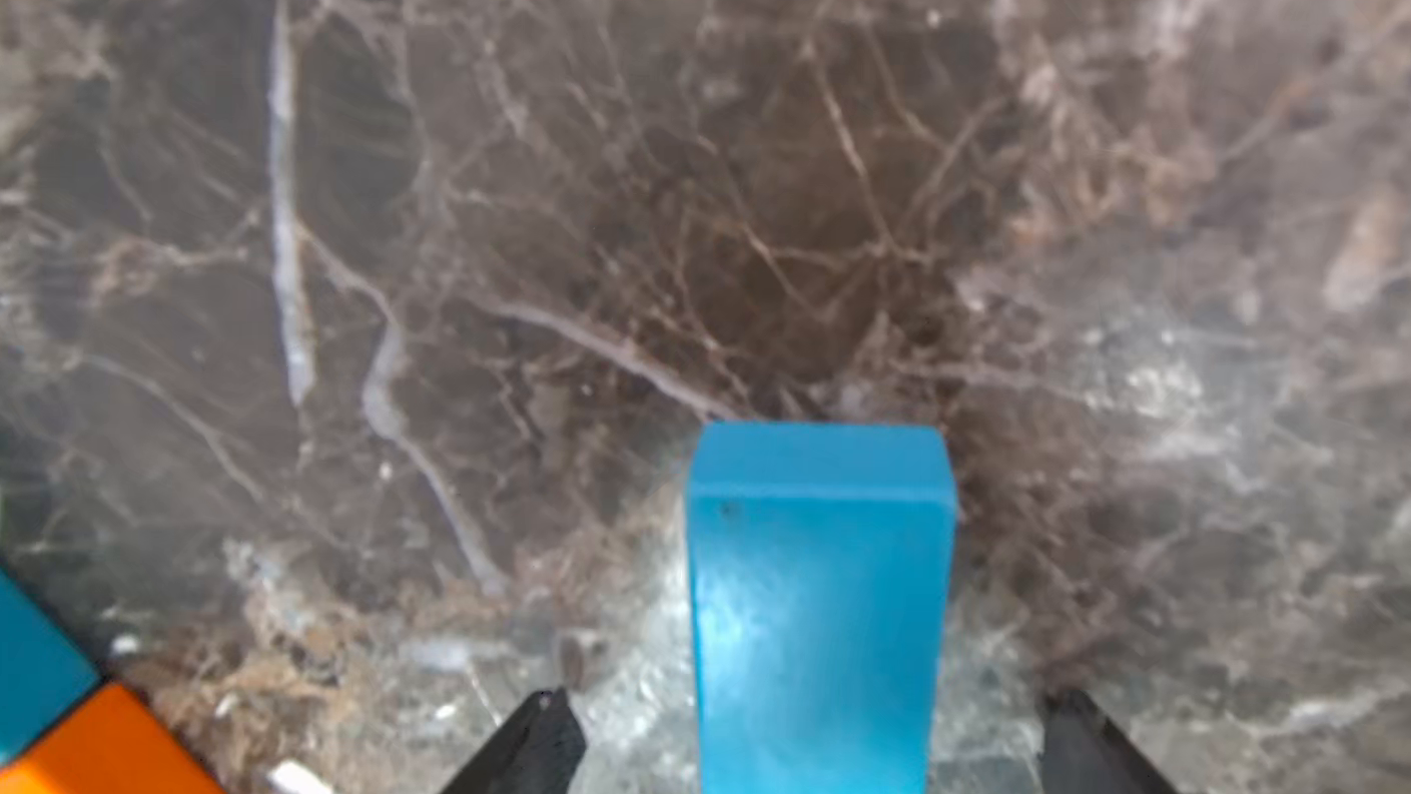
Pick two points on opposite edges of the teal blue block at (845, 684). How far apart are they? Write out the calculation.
Physical size ~ 2.7 cm
Edge pixels: (698, 684), (934, 684)
Size in pixels = 934 - 698 = 236 px
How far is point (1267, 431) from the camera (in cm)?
8.3
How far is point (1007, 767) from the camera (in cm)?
10.5
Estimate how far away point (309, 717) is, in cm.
10.6
